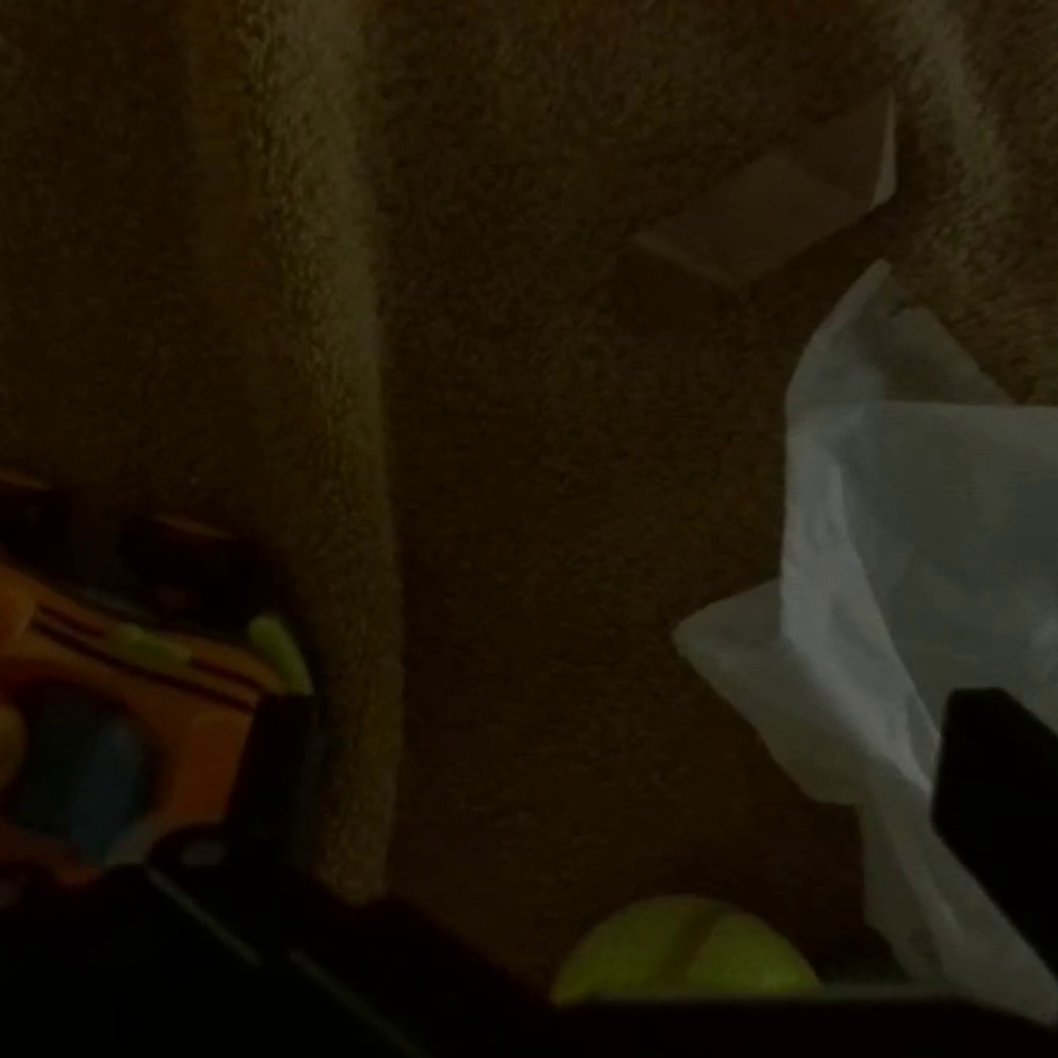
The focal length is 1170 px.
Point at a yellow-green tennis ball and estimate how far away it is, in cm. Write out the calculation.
Position in the image: (679, 947)
Opposite edges: (572, 951), (786, 941)
Size in the image = sqrt((786 - 572)^2 + (951 - 941)^2) = 214 px
Actual size: about 4.6 cm
Depth = focal length * actual size / size in the image = 1170 * 4.6 / 214 = 25.1 cm
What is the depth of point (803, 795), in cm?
27.8
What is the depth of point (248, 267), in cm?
24.3
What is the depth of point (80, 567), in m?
0.26
